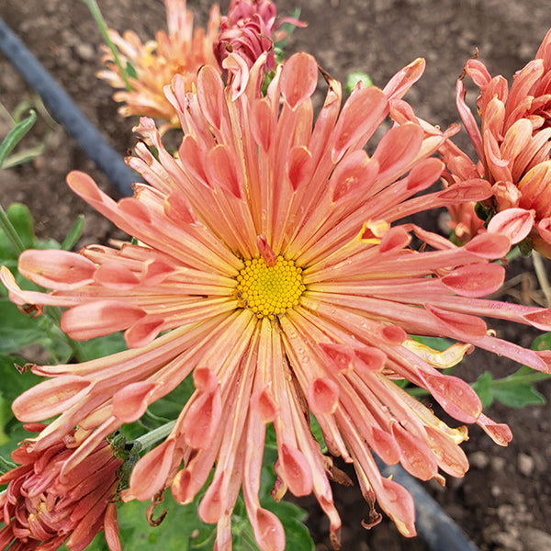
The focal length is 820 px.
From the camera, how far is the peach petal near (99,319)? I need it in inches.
5.3 inches
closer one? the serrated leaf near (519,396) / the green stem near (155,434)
The green stem
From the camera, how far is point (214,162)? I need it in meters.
0.143 meters
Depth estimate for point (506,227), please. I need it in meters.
0.141 meters
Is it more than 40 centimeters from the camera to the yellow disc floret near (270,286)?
Nope
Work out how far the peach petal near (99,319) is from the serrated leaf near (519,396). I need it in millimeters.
139 millimeters
